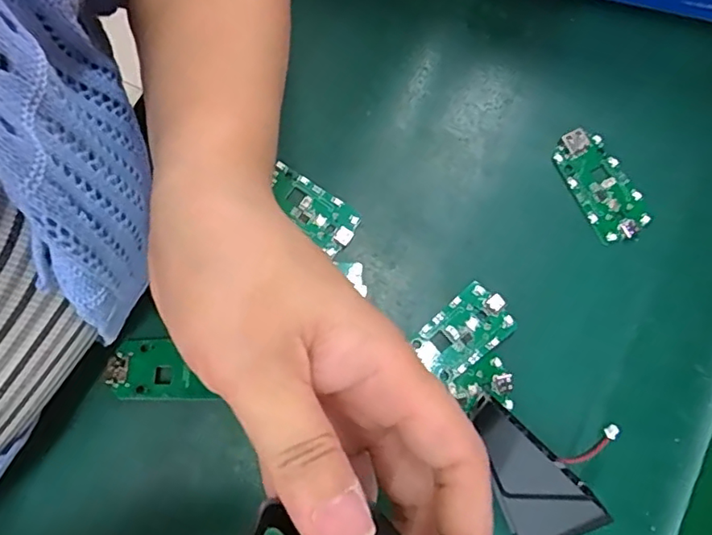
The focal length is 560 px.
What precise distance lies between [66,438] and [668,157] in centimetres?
35.1

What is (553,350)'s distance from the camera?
0.286m

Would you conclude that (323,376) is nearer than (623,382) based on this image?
Yes

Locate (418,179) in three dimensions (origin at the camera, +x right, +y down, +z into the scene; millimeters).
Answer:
(34, -48, 308)

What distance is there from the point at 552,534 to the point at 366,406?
0.137m

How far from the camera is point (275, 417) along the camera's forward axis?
138 mm

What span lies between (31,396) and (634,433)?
27.3 cm

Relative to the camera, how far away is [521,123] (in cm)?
31.6

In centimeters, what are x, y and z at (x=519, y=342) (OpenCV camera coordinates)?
(8.4, 3.8, 28.7)

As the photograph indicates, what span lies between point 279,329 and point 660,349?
232mm

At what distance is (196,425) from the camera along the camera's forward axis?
28.3 cm

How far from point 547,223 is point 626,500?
0.142 metres

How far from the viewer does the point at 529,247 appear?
0.984 feet

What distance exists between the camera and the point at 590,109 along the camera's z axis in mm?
315

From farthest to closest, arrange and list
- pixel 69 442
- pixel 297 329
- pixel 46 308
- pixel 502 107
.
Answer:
pixel 502 107 → pixel 69 442 → pixel 46 308 → pixel 297 329

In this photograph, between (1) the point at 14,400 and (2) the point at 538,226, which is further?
(2) the point at 538,226

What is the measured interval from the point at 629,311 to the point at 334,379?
20.7cm

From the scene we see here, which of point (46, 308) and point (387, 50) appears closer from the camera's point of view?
point (46, 308)

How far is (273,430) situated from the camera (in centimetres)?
13.9

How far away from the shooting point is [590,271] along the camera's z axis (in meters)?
0.297

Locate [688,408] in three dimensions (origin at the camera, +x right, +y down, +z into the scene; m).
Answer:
(0.166, 0.071, 0.281)

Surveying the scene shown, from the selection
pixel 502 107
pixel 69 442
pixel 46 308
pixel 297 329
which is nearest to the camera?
pixel 297 329

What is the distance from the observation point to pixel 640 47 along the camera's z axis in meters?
0.328
